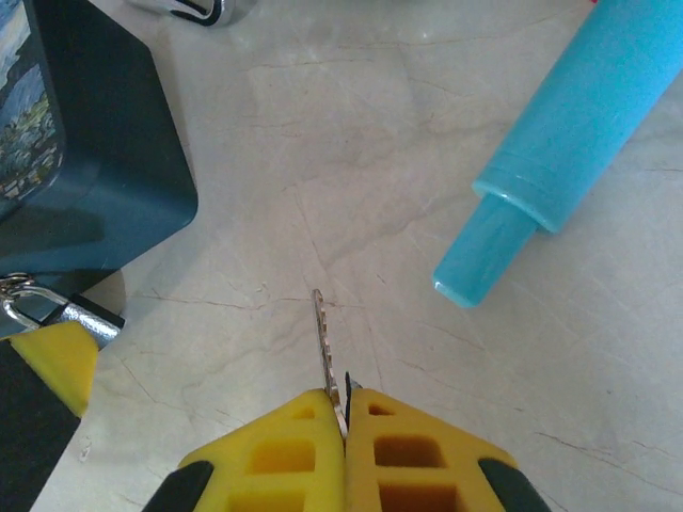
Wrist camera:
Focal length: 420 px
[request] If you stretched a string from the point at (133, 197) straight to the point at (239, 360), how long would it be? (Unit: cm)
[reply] Approximately 8.4 cm.
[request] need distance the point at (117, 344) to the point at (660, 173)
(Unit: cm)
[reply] It's about 25.0 cm.
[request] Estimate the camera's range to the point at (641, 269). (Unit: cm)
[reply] Around 13.8 cm.
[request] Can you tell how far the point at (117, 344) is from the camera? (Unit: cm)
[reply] About 22.0 cm from the camera.
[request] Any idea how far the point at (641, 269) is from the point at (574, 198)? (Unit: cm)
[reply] ~3.7 cm
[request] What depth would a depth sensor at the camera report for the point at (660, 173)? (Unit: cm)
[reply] Estimated at 14.0 cm.
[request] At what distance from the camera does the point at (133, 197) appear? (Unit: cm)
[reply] Depth: 17.5 cm.
